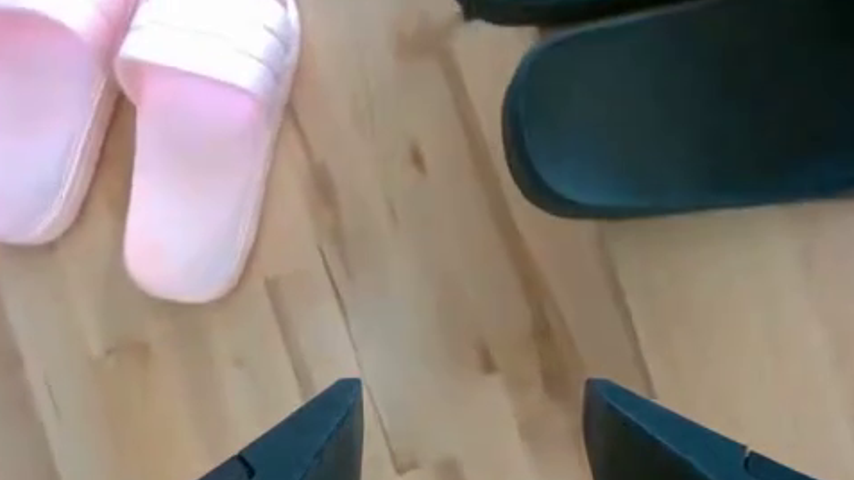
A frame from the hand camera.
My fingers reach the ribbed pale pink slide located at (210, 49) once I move 14.9 centimeters left, 7.9 centimeters up and 29.6 centimeters forward.
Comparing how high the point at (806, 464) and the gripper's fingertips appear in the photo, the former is lower.
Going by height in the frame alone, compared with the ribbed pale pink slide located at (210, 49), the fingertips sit lower.
